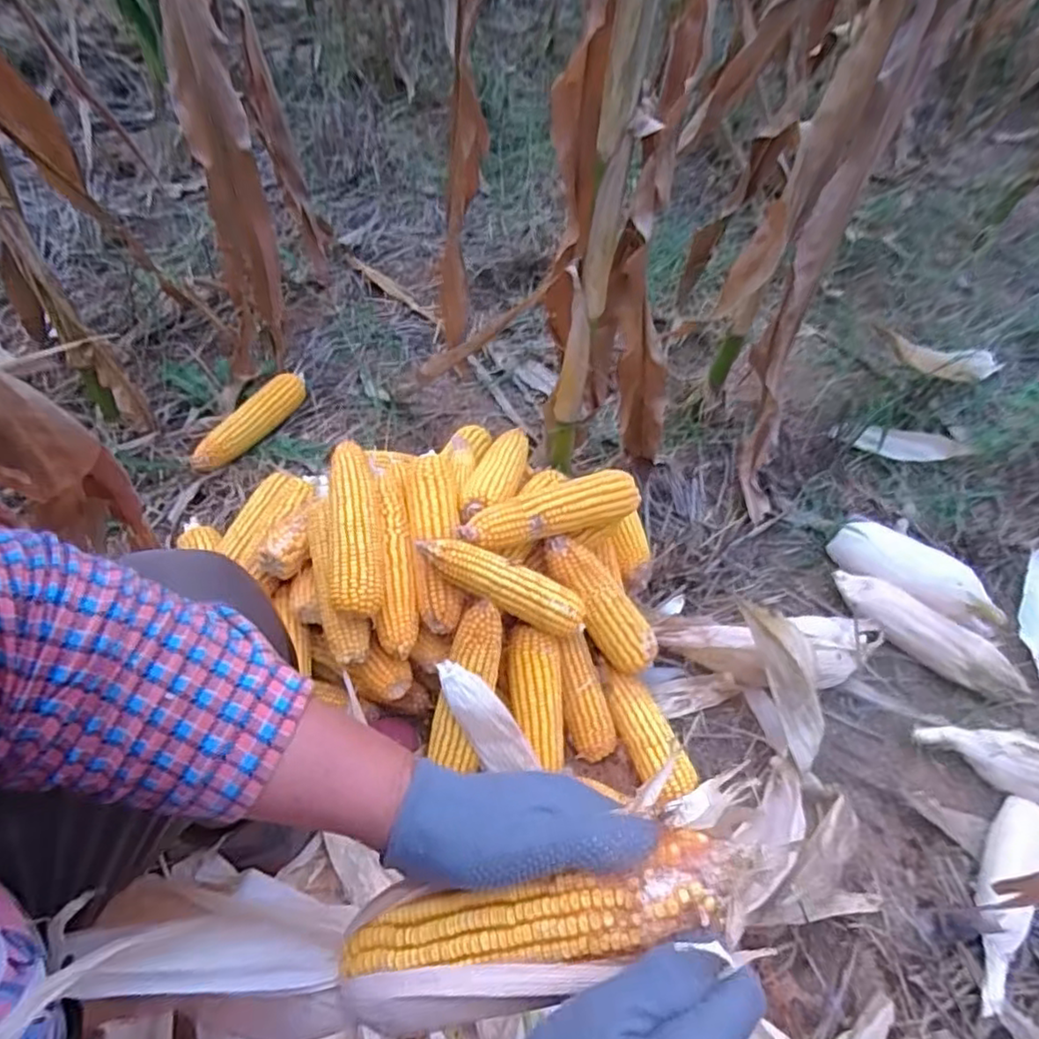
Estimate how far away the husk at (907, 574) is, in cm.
92.7
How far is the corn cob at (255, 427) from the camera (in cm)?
101.9
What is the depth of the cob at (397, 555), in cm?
75.1
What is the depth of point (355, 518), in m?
0.688
